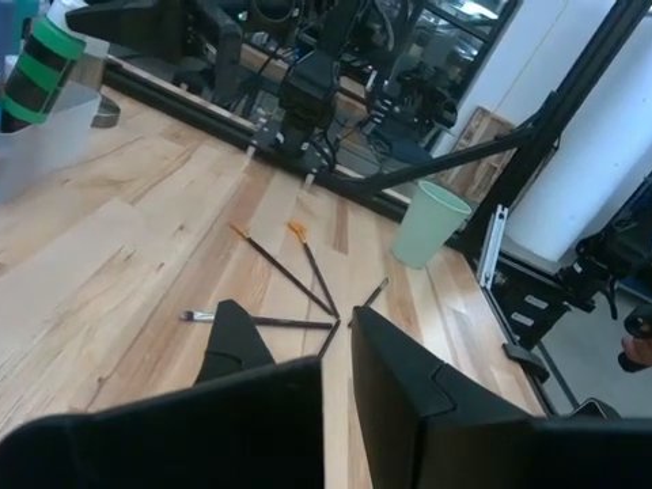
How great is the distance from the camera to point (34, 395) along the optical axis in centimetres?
23.9

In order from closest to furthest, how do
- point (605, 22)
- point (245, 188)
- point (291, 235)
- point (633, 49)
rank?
point (291, 235) < point (245, 188) < point (605, 22) < point (633, 49)

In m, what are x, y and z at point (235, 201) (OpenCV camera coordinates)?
(-0.114, -0.054, 0.554)

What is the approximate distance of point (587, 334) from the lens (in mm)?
3092

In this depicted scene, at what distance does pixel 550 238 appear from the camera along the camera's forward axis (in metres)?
3.807

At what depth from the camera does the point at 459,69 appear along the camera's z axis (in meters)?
3.510

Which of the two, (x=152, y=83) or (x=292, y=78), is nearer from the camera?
(x=292, y=78)

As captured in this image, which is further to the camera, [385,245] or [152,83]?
[152,83]

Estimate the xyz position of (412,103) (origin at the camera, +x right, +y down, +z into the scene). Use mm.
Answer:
(420, -686, 2160)

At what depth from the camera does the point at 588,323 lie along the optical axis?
10.817 ft

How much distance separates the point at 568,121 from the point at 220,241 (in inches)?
23.31

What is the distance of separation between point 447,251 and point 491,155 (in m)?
0.176

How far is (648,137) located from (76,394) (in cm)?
417.3

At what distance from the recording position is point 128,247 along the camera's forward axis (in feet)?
1.255

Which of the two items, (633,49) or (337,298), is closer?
(337,298)

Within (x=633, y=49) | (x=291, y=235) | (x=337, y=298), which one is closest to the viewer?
(x=337, y=298)

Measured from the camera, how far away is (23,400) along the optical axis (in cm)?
23.5

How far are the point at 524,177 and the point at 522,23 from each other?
328.8 cm

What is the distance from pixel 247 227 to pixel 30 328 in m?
0.268

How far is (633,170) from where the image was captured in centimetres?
349.2

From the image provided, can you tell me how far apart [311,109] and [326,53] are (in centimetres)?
8.5

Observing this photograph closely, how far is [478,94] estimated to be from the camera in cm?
360.3

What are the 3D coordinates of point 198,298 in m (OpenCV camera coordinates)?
(-0.107, 0.045, 0.370)
